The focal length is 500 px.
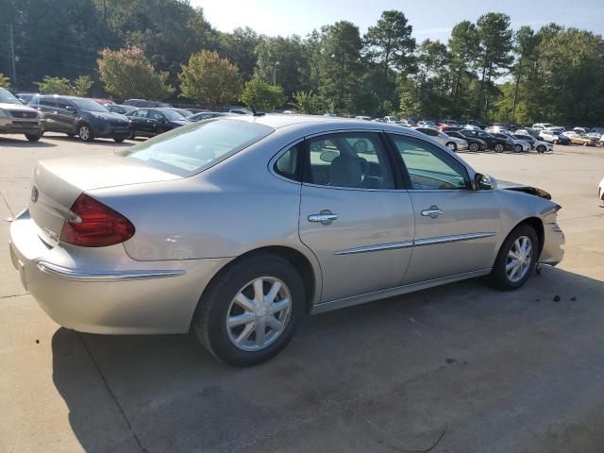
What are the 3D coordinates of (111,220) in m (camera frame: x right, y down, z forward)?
(-1.01, -0.03, 2.64)

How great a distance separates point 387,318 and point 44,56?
90.7 metres

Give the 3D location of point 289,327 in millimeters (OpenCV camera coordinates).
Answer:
(-85, 677, 3328)

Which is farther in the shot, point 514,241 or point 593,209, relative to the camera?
point 593,209

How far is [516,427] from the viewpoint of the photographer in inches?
110

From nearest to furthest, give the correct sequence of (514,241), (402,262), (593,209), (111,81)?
(402,262) < (514,241) < (593,209) < (111,81)

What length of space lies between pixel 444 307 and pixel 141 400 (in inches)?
109

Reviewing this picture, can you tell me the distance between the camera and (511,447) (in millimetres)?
2613

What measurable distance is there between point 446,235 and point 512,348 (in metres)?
0.99

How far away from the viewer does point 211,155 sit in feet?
10.7

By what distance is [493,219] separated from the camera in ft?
14.6

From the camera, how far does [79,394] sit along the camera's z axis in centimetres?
281

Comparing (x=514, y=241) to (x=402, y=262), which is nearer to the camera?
(x=402, y=262)

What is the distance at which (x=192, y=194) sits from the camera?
2842mm

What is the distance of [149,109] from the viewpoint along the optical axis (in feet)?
68.2

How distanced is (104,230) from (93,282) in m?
0.28

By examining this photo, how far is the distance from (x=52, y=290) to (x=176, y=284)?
0.65 m

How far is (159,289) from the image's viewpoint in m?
2.75

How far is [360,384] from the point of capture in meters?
3.12

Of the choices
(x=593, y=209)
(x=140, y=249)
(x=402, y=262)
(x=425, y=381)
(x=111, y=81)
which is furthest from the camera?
(x=111, y=81)

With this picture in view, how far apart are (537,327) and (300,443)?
2.57 metres

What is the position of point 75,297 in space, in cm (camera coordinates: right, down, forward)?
(-120, 38, 263)

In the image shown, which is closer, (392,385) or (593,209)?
(392,385)
